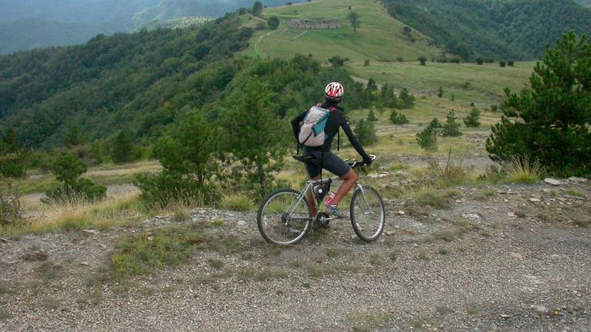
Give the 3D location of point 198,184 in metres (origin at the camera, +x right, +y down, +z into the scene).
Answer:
(-2.27, 0.44, 11.64)

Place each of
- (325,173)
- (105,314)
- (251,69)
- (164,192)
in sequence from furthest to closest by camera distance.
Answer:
(251,69)
(325,173)
(164,192)
(105,314)

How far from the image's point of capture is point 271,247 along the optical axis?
6.01 metres

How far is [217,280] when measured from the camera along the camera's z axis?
17.1 ft

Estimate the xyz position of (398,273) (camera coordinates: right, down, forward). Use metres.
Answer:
(1.15, 1.21, 5.58)

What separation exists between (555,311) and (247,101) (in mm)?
8445

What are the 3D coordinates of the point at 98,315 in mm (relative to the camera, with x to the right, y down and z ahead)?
(-1767, 1345, 4496)

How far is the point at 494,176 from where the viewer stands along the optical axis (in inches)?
390

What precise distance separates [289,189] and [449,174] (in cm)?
546

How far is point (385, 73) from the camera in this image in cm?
7625

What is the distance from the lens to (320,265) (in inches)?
222

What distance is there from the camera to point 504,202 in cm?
809

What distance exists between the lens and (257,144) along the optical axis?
11.6 meters

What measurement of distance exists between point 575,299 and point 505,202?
312 centimetres

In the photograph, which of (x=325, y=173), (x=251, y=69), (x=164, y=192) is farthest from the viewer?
(x=251, y=69)

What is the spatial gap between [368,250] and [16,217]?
481 centimetres

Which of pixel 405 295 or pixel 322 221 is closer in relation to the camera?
pixel 405 295

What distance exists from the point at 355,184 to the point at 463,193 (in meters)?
3.02

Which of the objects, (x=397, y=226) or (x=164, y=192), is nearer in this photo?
(x=397, y=226)

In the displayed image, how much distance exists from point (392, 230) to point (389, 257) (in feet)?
3.14

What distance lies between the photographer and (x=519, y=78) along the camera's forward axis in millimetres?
78625

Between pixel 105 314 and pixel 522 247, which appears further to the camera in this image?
pixel 522 247

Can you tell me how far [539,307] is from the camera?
492 centimetres
